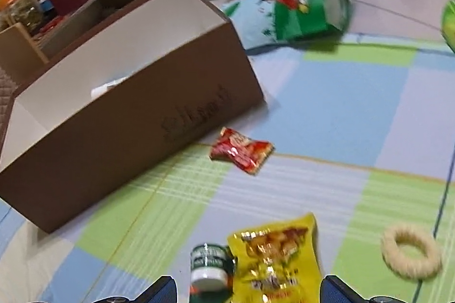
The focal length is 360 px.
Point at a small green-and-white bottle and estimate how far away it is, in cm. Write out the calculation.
Pixel: (210, 265)
Edge pixels: (212, 243), (212, 292)
Size in pixels = 292 - 243 = 49 px
True size ≈ 4.3 cm
Depth = focal length * true size / size in pixels = 360 * 4.3 / 49 = 31.6 cm
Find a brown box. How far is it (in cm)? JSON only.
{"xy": [149, 123], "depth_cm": 38.7}
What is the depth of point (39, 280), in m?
0.393
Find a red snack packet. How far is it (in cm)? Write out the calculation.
Pixel: (241, 149)
Edge pixels: (235, 166), (247, 137)
Size in pixels = sqrt((247 - 235)^2 + (166 - 137)^2) = 31 px
True size ≈ 3.4 cm
Depth = focal length * true size / size in pixels = 360 * 3.4 / 31 = 39.5 cm
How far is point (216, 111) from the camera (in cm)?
41.3
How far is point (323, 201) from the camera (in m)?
0.327
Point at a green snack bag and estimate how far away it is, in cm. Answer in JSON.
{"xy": [309, 5], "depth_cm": 42.5}
